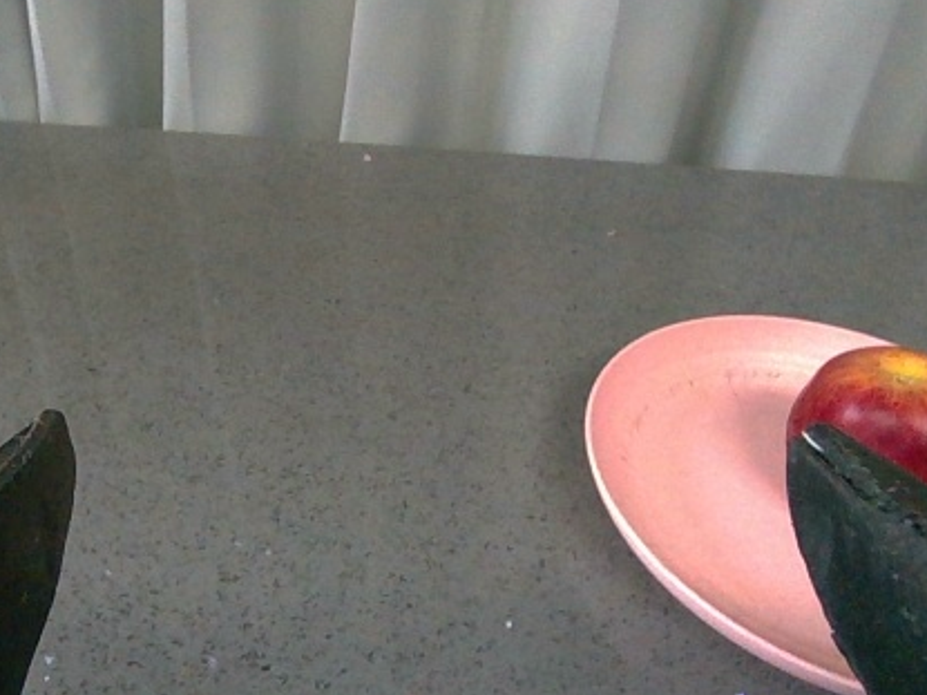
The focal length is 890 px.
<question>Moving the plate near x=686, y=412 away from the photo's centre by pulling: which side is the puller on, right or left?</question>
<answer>Right.</answer>
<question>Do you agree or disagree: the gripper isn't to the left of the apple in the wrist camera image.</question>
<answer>Disagree.</answer>
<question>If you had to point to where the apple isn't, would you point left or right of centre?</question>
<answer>Left.</answer>
